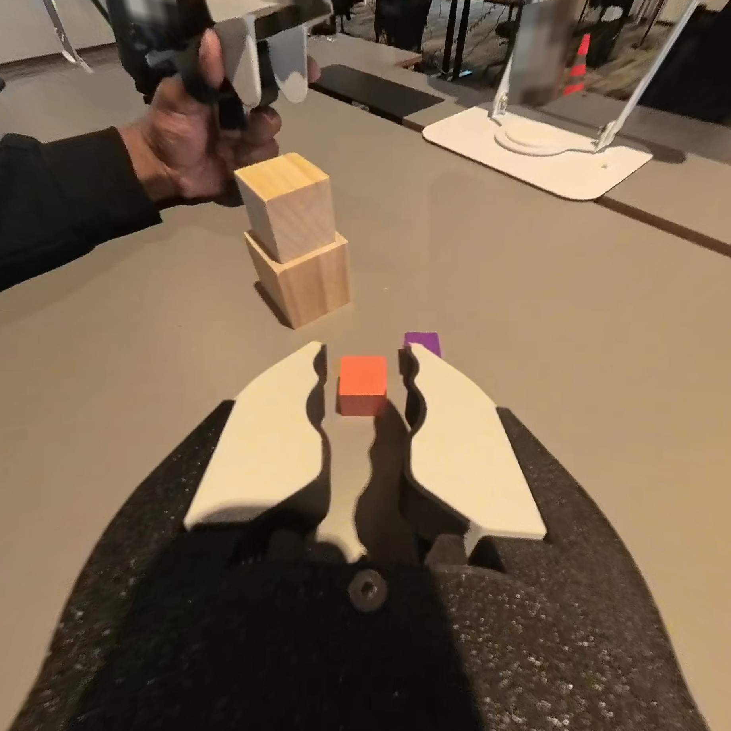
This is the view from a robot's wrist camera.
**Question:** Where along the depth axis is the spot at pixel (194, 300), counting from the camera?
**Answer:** Roughly 24.6 centimeters

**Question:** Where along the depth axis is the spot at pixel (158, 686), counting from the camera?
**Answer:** Roughly 3.9 centimeters

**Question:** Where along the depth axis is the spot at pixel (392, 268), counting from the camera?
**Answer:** Roughly 26.3 centimeters

